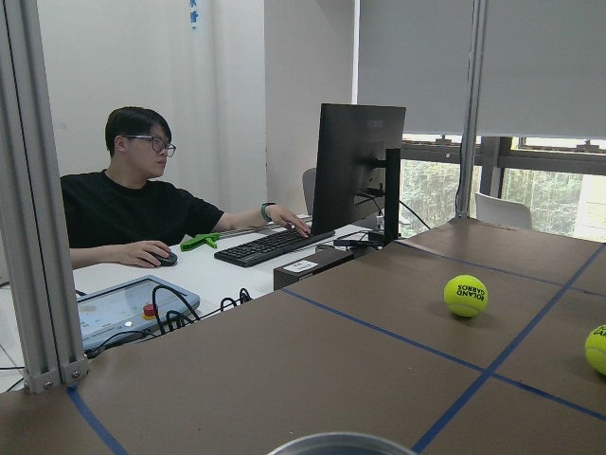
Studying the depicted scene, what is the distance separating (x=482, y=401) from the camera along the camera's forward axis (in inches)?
20.59

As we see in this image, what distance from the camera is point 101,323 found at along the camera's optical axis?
858 mm

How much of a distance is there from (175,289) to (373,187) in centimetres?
62.9

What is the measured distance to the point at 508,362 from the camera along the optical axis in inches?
23.77

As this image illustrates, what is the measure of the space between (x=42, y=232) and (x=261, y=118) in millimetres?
2004

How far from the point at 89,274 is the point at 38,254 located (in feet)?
2.396

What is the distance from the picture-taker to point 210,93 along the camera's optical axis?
2555mm

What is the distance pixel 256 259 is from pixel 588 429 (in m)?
0.928

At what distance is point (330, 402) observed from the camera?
0.519 metres

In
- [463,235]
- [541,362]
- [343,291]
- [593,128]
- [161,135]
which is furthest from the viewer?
[593,128]

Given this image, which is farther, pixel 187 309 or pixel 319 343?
pixel 187 309

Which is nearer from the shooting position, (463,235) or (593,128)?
(463,235)

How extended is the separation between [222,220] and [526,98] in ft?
5.850

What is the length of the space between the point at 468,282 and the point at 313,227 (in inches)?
17.18

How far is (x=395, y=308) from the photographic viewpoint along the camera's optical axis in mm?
765

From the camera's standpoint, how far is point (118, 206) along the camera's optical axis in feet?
4.687

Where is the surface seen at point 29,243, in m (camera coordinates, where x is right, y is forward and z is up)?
(-0.305, 0.490, -0.015)

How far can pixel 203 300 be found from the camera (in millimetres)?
1031

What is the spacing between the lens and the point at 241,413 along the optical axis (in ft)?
1.640

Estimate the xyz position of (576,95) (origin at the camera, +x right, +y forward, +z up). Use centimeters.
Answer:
(137.2, 219.9, 67.3)

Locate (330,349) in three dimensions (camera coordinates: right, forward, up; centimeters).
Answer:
(4.0, 63.4, -17.3)

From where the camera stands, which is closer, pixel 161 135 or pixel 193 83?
pixel 161 135

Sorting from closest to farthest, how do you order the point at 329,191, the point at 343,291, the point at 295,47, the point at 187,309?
1. the point at 343,291
2. the point at 187,309
3. the point at 329,191
4. the point at 295,47
